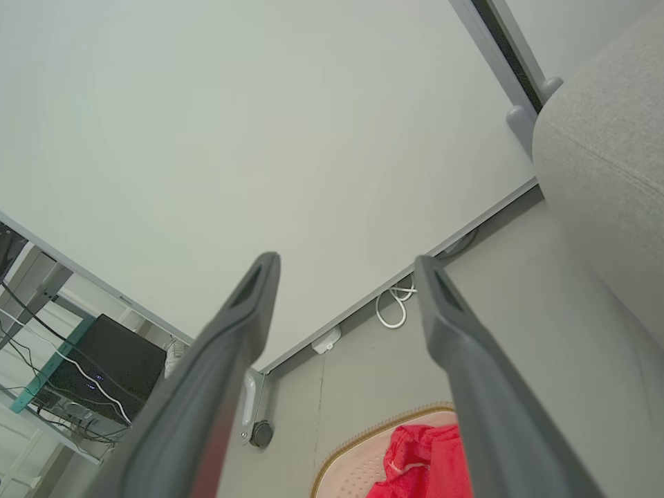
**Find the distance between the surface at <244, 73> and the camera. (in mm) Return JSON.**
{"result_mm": 632}

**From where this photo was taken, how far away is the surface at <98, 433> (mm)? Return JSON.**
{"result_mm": 1641}

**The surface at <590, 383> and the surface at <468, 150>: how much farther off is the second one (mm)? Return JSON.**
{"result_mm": 225}

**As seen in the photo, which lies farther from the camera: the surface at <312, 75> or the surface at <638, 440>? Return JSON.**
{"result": "surface at <312, 75>"}

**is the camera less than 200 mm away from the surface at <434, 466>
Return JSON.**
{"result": false}

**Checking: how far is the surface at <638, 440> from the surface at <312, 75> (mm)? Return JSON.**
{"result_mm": 756}

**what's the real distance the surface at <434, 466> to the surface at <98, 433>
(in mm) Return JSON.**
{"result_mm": 1839}

